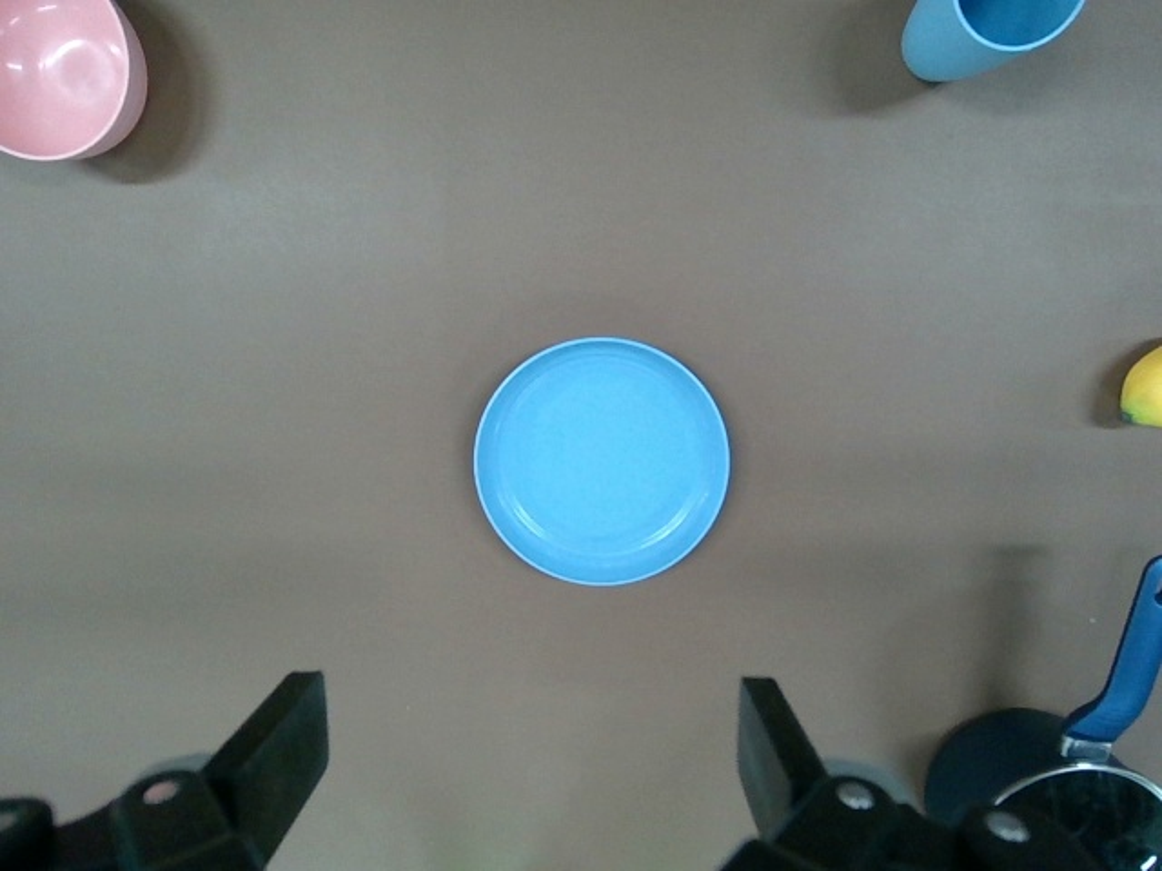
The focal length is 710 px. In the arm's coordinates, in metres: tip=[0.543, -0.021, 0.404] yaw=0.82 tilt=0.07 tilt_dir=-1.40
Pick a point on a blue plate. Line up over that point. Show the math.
Blue plate: pixel (603, 449)
Spot straight below the gripper: (587, 427)
Gap right in the picture ≈ 0.013 m
Gap up in the picture ≈ -0.018 m
Picture right, in the arm's axes = (cos(yaw), sin(yaw)) = (cos(0.82), sin(0.82)) = (0.682, 0.731)
Picture up, in the arm's axes = (-sin(yaw), cos(yaw)) = (-0.731, 0.682)
Move = gap right · picture right + gap up · picture up = 0.013 · (0.682, 0.731) + (-0.018) · (-0.731, 0.682) = (0.022, -0.003) m
Goal = tip + move = (0.543, -0.021) + (0.022, -0.003) = (0.565, -0.024) m
Distance to move = √(0.022² + (-0.003)²) = 0.022 m
Lined up to begin with (within 0.02 m)? 0.022 ≥ 0.02, so no
